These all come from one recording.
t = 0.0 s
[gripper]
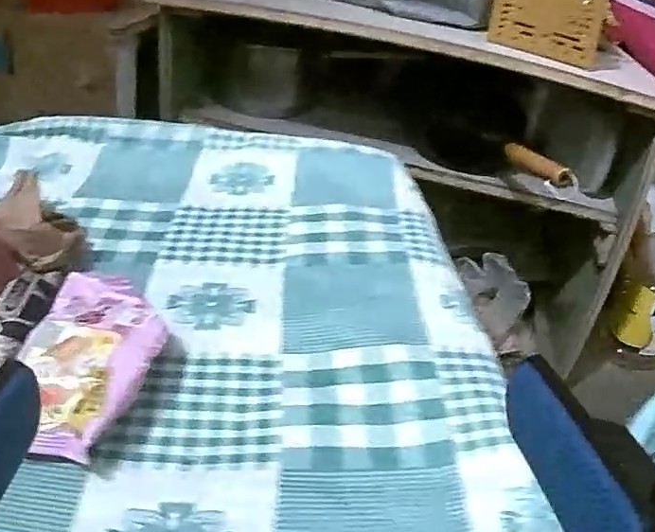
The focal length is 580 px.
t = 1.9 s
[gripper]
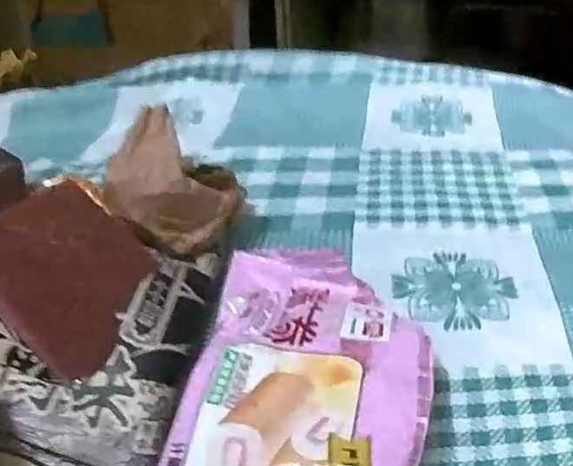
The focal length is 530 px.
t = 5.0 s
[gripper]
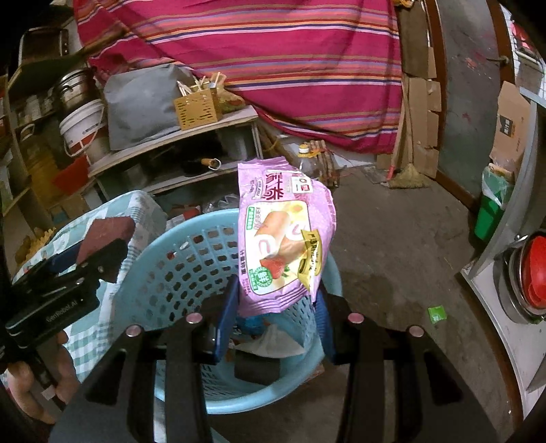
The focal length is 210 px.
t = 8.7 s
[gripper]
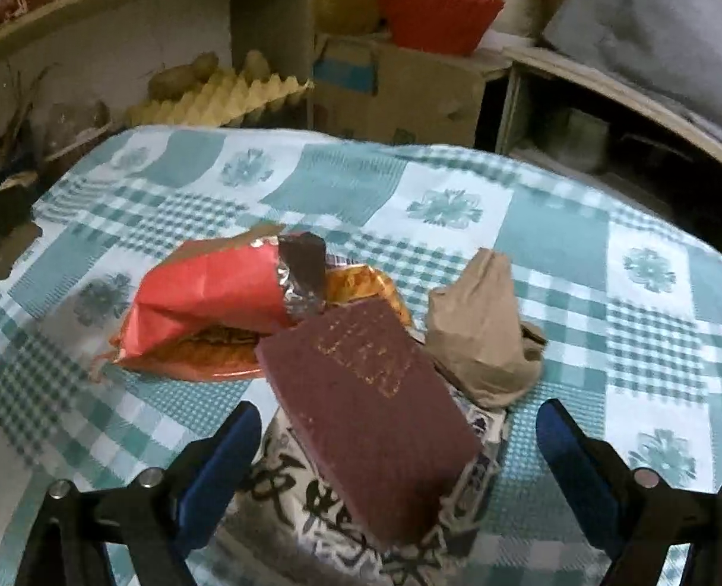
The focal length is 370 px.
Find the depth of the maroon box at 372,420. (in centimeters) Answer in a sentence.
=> Measured from the camera, the maroon box at 372,420 is 11.8 cm away.
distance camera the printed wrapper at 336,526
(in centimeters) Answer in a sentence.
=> The estimated depth of the printed wrapper at 336,526 from the camera is 10.0 cm.
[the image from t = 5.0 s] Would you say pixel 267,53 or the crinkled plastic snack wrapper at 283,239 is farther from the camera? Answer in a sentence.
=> Out of pixel 267,53 and the crinkled plastic snack wrapper at 283,239, the one further from the camera is pixel 267,53.
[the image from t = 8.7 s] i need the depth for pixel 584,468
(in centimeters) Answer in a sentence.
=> Pixel 584,468 has a depth from the camera of 7.0 cm.
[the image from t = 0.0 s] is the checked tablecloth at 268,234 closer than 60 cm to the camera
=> Yes
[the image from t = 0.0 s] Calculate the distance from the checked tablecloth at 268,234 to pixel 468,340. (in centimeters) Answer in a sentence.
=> A straight line from the checked tablecloth at 268,234 to pixel 468,340 would be 15.2 cm long.
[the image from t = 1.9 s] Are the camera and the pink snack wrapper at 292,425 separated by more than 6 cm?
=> Yes
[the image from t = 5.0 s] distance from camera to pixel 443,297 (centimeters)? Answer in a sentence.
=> Along the camera's viewing axis, pixel 443,297 is 59.0 cm out.
